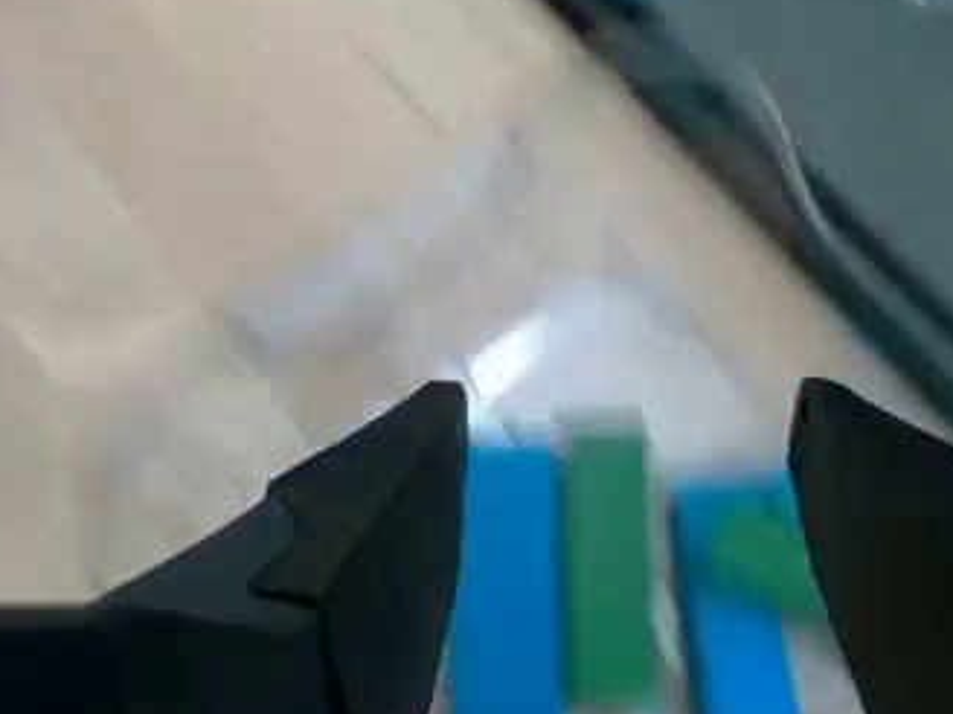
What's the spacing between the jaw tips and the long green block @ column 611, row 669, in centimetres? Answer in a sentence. From the end effector fingertips to the long green block @ column 611, row 669 it is 16.2cm.
